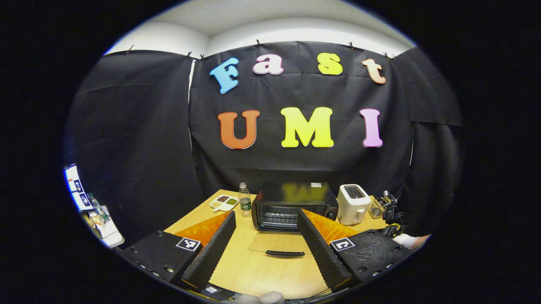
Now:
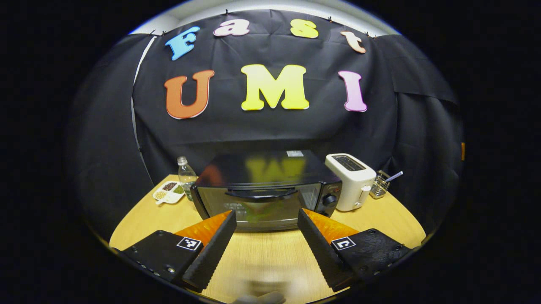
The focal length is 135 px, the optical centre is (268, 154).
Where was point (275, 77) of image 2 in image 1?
[308, 120]
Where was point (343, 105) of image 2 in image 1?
[362, 142]
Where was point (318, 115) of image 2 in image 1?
[340, 151]
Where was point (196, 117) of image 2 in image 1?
[246, 149]
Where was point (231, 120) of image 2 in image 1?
[273, 153]
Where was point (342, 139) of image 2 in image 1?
[360, 170]
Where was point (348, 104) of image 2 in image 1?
[366, 141]
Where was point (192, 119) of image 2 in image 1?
[243, 150]
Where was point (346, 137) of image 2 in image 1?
[363, 168]
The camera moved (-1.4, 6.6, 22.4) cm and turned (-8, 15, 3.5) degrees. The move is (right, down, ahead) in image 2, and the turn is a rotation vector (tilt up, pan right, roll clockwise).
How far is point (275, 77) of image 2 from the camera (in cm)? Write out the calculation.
In image 1: (308, 120)
Lens distortion: too large to triangulate
Depth ≈ 57.4 cm
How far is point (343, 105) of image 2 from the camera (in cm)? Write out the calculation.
In image 1: (362, 142)
Lens distortion: too large to triangulate
Depth ≈ 60.2 cm
